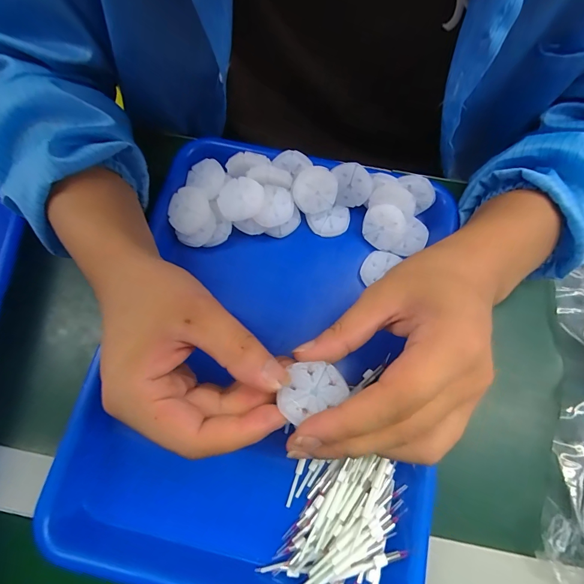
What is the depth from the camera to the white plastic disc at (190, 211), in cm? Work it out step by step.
Edges: (190, 186), (190, 235)
Actual size across the line of sight ≈ 4.1 cm
Apparent size = 235 - 186 = 49 px
Focal length ≈ 350 px
Distance = focal length × actual size / apparent size = 350 × 4.1 / 49 = 29.3 cm
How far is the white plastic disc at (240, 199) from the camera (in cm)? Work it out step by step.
Edges: (216, 199), (264, 199)
Actual size across the line of sight ≈ 4.0 cm
Apparent size = 264 - 216 = 48 px
Distance = focal length × actual size / apparent size = 350 × 4.0 / 48 = 29.2 cm
